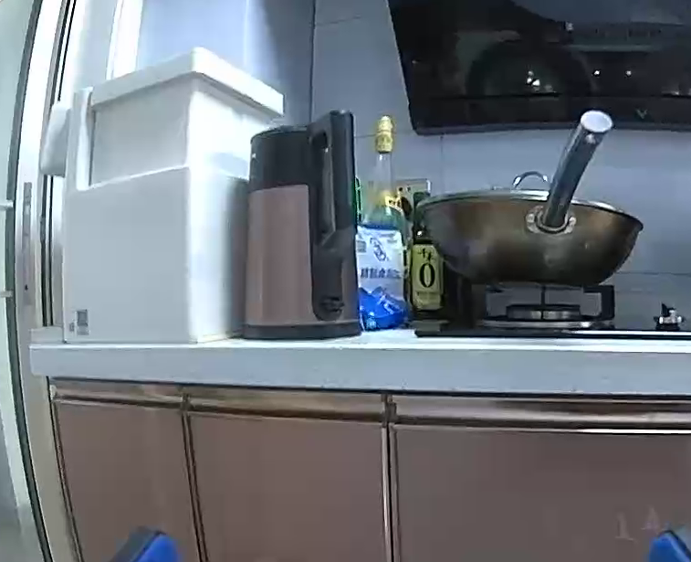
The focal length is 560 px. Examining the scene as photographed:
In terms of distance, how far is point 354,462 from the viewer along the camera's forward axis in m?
0.574

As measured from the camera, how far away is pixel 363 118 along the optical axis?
3.916 feet

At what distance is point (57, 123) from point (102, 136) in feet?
0.372

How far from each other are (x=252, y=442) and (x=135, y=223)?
1.033ft

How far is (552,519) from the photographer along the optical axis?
0.498 m

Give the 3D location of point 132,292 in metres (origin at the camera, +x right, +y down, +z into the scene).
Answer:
(-0.275, 0.008, 0.689)

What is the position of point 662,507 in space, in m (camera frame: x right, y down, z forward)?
(0.312, 0.218, 0.457)

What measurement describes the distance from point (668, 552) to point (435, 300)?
0.947m

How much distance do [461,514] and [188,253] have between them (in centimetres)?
42.9

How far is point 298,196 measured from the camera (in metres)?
0.655

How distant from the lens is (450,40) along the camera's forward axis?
3.151 feet

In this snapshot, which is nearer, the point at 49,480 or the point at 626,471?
the point at 626,471

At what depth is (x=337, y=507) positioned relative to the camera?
1.911ft

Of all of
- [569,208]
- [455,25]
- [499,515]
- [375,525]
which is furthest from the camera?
[455,25]

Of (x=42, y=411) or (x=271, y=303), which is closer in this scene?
(x=271, y=303)

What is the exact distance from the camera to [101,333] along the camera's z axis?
0.710 m

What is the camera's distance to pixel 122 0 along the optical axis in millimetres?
979

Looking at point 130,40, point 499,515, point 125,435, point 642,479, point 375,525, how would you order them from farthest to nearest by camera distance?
point 130,40, point 125,435, point 375,525, point 499,515, point 642,479

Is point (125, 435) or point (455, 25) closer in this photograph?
point (125, 435)

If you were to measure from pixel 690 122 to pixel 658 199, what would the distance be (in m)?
0.171

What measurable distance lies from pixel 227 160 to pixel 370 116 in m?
0.536

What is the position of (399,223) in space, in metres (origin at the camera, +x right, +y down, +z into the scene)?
(0.087, -0.095, 0.916)

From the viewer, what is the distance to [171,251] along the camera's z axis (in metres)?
0.665
